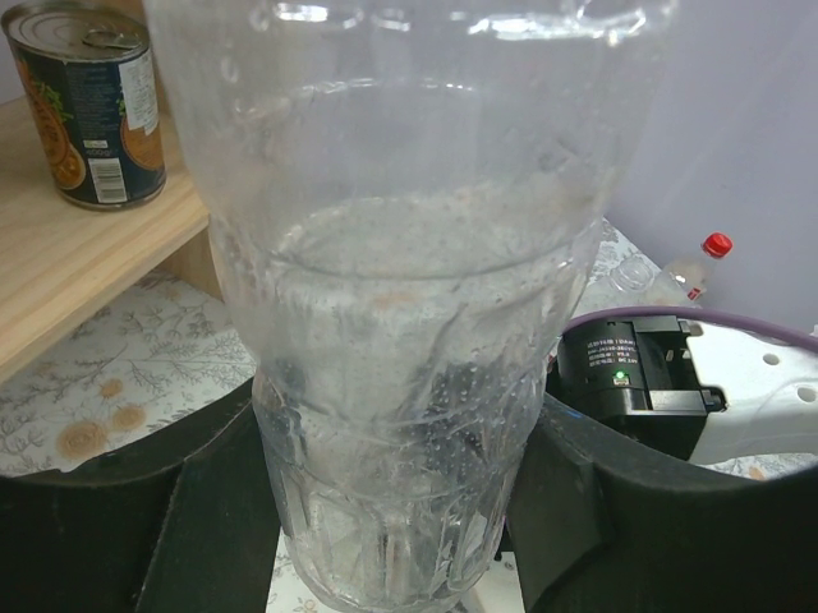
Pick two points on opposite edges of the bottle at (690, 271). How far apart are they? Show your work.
Physical span ≈ 5.4 cm
Edges: (677, 258), (706, 287)
Apparent span = √((706 - 677)² + (287 - 258)²) = 41 px
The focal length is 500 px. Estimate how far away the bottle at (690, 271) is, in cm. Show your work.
Depth = focal length × physical span / apparent span = 500 × 5.4 / 41 = 65.9 cm
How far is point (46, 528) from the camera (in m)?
0.048
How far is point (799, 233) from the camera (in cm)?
70.6
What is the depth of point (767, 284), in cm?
75.6
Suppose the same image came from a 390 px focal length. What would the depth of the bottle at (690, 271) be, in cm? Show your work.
Depth = focal length × physical span / apparent span = 390 × 5.4 / 41 = 51.4 cm
